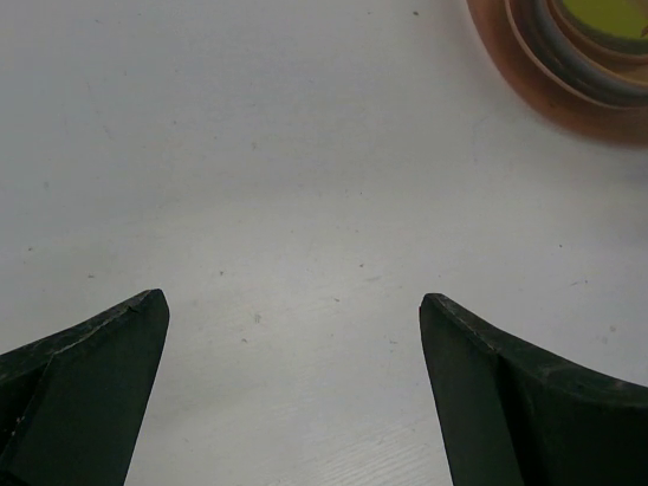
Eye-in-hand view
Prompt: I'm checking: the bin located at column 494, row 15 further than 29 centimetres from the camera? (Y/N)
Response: Y

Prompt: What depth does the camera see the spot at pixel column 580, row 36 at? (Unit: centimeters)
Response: Somewhere near 46.2 centimetres.

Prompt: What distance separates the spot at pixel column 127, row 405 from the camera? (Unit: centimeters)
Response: The depth is 11.7 centimetres.

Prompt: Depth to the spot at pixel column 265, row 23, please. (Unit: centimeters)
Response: It's roughly 45.2 centimetres from the lens.

